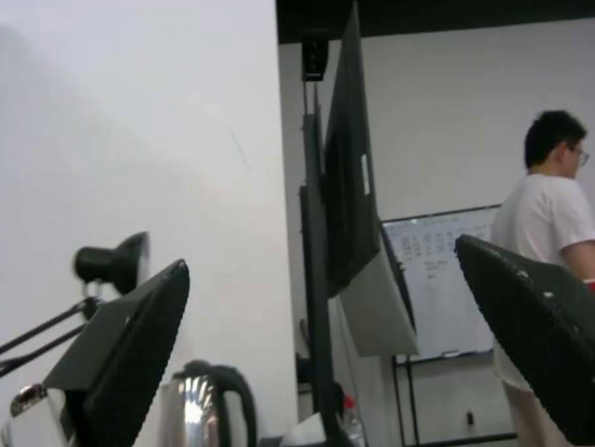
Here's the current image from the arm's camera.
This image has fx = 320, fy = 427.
[request] Camera-to-surface at (x=271, y=434) range?
[a] 14.8 in [b] 63.6 in [c] 30.6 in [d] 132.1 in
[reply] [c]
[request] Camera-to-surface at (x=430, y=173) range?
[a] 87.3 in [b] 125.2 in
[reply] [b]
[request] Camera-to-surface at (x=187, y=61) range?
[a] 38.2 in [b] 20.5 in
[reply] [a]
